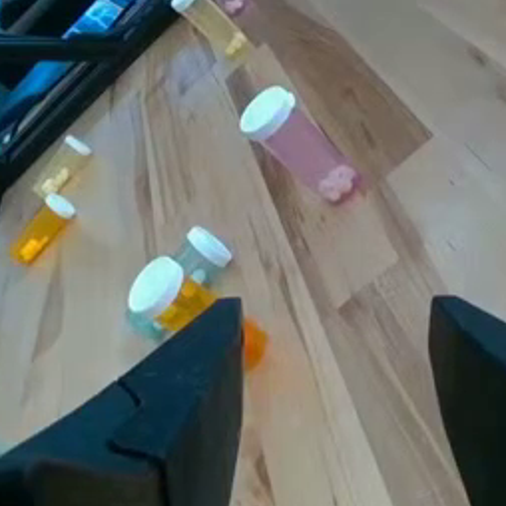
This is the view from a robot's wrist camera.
how wide the pink bottle @ (279, 124) is, in millimeters? Tell me briefly.
Close to 23 mm.
What does the pink bottle @ (279, 124) measure lengthwise, in millimeters? Tell me briefly.
Around 66 mm, longest side.
